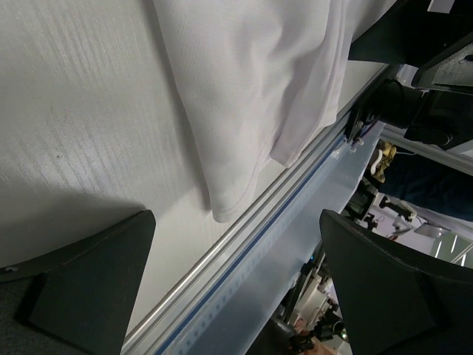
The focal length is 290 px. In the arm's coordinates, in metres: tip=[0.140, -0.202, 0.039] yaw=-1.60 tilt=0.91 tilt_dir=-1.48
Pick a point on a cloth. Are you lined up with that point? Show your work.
Cloth: at (259, 66)
Where the gripper would land, going straight down: (187, 185)
Gap right in the picture ≈ 0.062 m
Gap up in the picture ≈ 0.048 m
Picture right, in the arm's axes = (cos(yaw), sin(yaw)) = (cos(-1.60), sin(-1.60)) = (-0.029, -1.000)
Picture up, in the arm's axes = (-sin(yaw), cos(yaw)) = (1.000, -0.029)
Move = gap right × picture right + gap up × picture up = 0.062 × (-0.029, -1.000) + 0.048 × (1.000, -0.029) = (0.046, -0.063) m
Goal = tip + move = (0.140, -0.202) + (0.046, -0.063) = (0.186, -0.265) m
Distance to move = √(0.046² + (-0.063)²) = 0.078 m
Lined up (within 0.02 m)? 0.078 ≥ 0.02, so no
